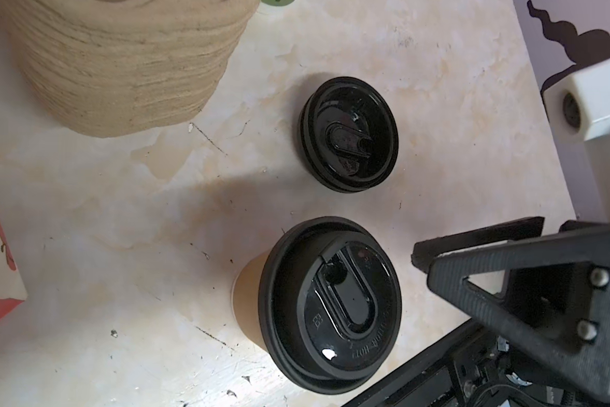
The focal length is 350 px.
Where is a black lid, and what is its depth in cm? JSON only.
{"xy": [347, 127], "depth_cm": 30.9}
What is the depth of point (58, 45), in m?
0.127
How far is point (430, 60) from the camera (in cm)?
40.8
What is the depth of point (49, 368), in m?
0.205
